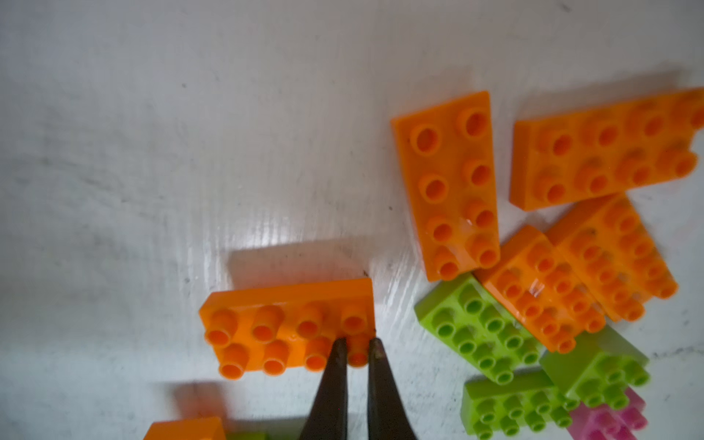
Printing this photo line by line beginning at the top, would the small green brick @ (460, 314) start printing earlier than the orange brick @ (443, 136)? No.
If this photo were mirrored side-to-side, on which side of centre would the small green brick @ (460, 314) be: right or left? Left.
